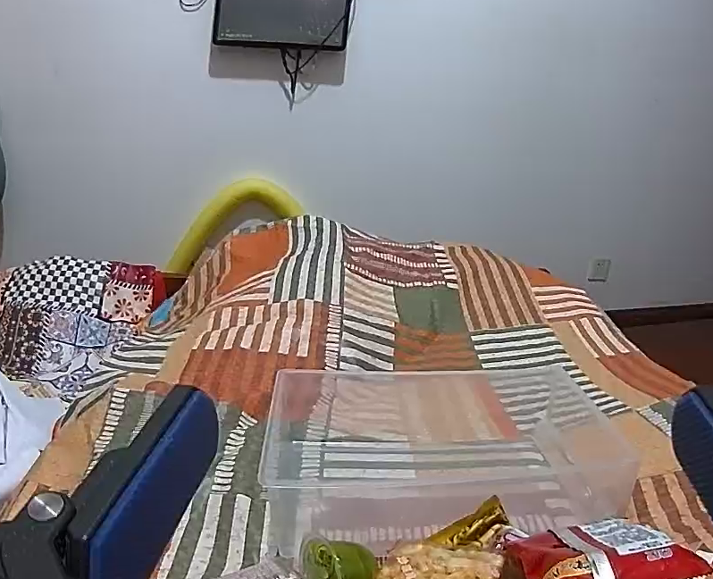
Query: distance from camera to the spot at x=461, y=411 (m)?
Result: 0.488 m
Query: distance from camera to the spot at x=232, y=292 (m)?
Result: 0.824 m
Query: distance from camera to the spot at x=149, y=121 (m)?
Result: 1.565 m
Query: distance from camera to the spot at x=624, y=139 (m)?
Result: 1.773 m
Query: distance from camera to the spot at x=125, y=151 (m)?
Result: 1.586 m
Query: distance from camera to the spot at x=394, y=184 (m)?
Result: 1.744 m
